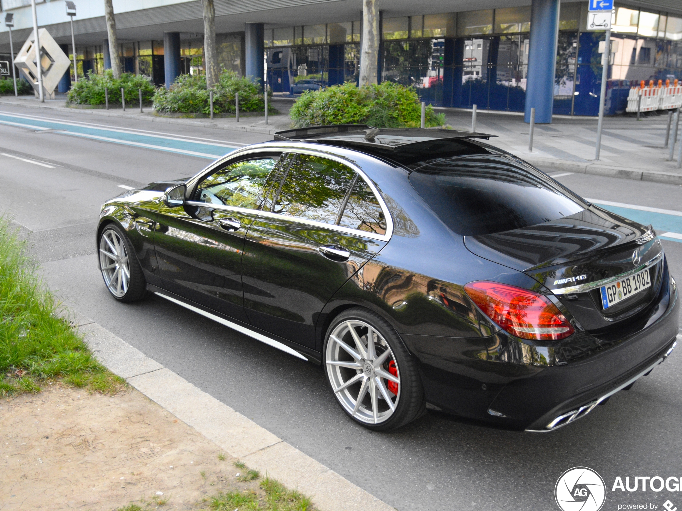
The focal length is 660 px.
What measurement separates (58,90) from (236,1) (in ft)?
118

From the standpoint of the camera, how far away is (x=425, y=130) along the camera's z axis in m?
4.65

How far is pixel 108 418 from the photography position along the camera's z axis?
3.69 m

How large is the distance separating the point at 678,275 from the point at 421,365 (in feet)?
14.0

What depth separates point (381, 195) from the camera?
145 inches

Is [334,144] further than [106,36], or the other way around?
[106,36]

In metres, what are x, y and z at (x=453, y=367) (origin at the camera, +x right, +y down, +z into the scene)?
(0.54, 0.54, 3.16)

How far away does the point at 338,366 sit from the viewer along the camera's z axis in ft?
12.4

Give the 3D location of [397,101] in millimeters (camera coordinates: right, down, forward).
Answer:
(1711, -4643, 19932)

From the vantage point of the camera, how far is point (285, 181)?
4.29 metres

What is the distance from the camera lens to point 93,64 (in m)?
61.0

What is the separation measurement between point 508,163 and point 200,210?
2188 millimetres

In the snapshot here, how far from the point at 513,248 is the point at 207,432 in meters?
1.88

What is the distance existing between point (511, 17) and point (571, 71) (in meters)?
3.74

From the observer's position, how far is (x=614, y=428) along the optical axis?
3679 millimetres

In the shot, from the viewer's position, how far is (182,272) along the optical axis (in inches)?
192

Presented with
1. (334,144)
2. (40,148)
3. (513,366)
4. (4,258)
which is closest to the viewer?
(513,366)

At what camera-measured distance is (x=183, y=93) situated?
27911mm

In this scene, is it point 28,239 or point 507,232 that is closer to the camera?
point 507,232

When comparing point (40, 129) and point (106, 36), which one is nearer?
point (40, 129)

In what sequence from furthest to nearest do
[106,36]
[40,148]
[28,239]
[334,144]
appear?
[106,36] → [40,148] → [28,239] → [334,144]

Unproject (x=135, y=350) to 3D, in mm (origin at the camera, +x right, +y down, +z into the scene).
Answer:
(-1430, 661, 4613)

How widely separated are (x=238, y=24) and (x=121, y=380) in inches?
1486
